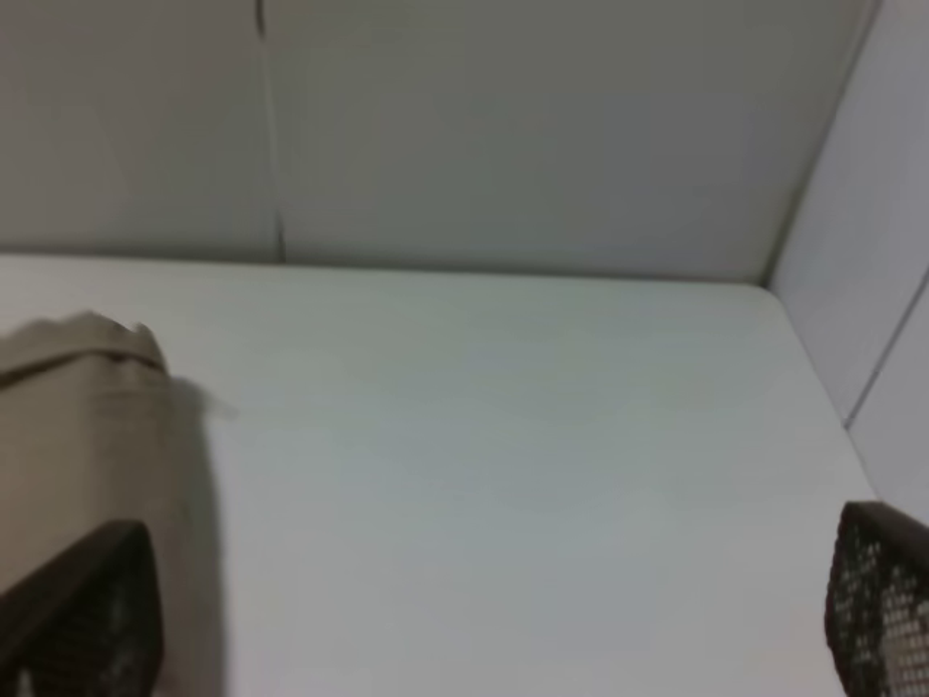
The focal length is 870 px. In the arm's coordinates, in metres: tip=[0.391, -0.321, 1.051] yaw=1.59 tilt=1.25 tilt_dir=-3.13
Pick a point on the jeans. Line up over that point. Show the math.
Jeans: pixel (87, 437)
Where the gripper would land: below the picture
Offset right in the picture ≈ -0.203 m
Offset up in the picture ≈ 0.264 m
Picture right, in the arm's axes = (cos(yaw), sin(yaw)) = (cos(1.59), sin(1.59)) = (-0.019, 1.000)
Picture up, in the arm's axes = (-sin(yaw), cos(yaw)) = (-1.000, -0.019)
Move = offset right * picture right + offset up * picture up = -0.203 * (-0.019, 1.000) + 0.264 * (-1.000, -0.019) = (-0.260, -0.208) m
Target = tip + move = (0.391, -0.321) + (-0.260, -0.208) = (0.131, -0.529) m
Length of the move = sqrt((-0.260)^2 + (-0.208)^2) = 0.333 m
Already lined up (within 0.02 m)? 0.333 >= 0.02, so no
